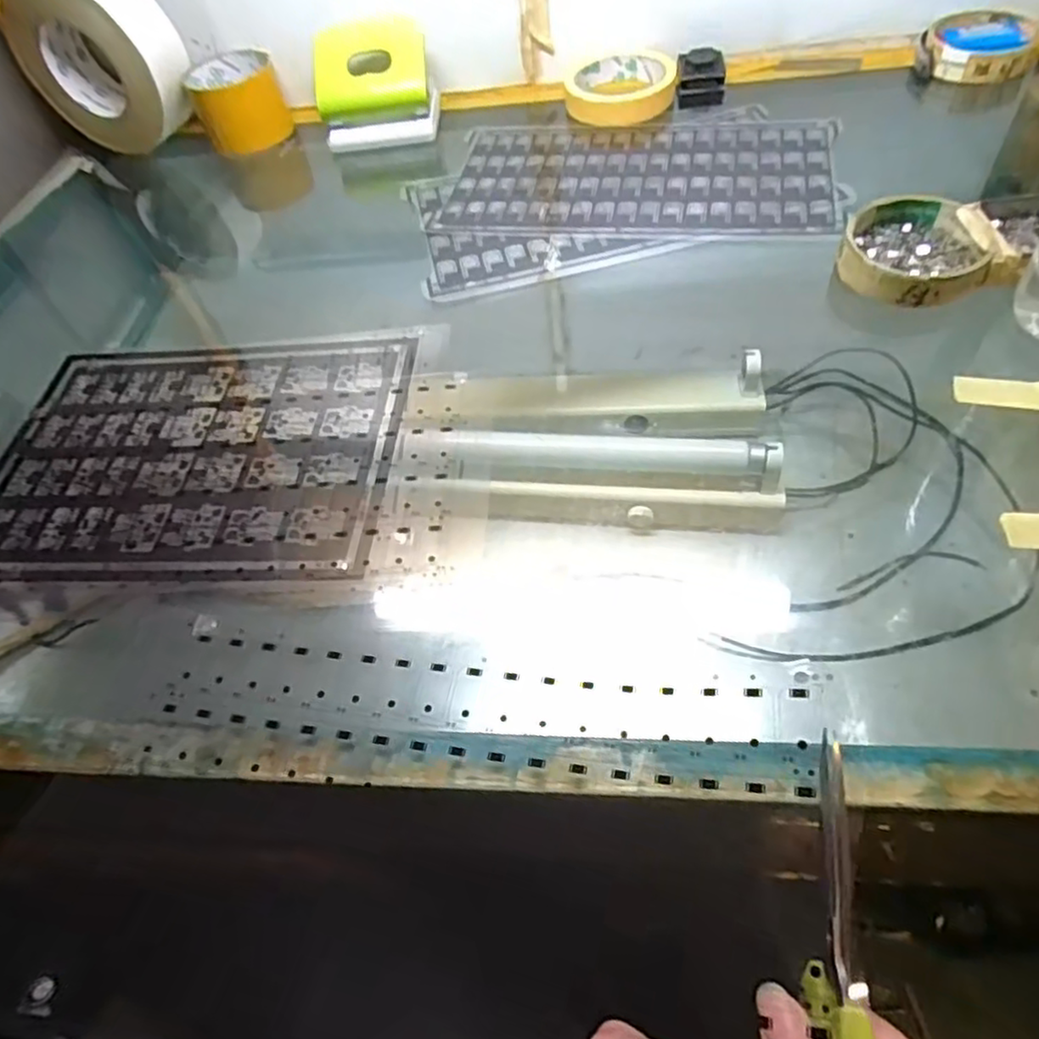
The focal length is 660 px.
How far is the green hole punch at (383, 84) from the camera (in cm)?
57.3
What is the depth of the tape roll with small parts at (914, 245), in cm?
40.7
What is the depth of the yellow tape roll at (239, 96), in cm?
61.6
